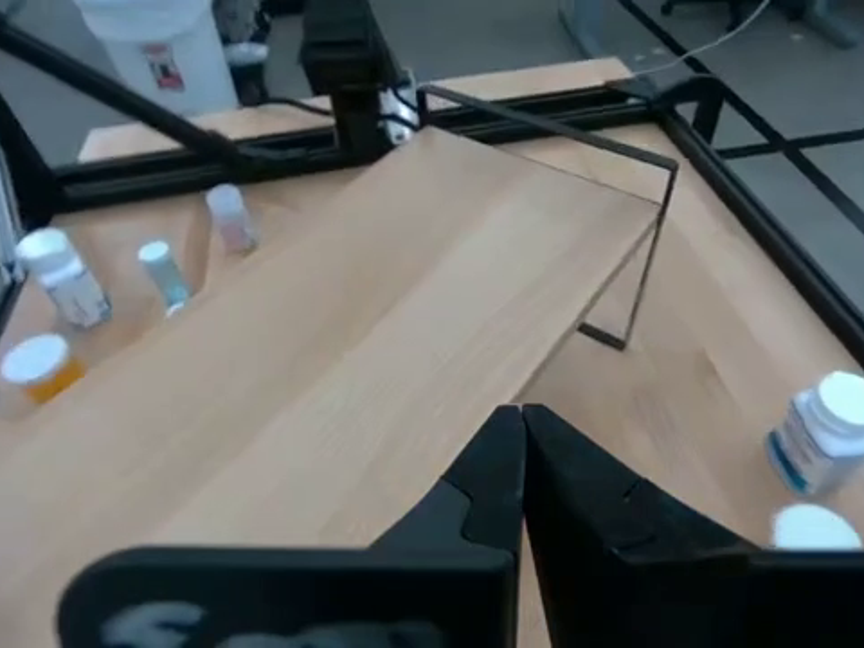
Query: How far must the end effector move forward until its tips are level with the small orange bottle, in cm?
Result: 28.3 centimeters
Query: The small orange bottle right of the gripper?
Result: no
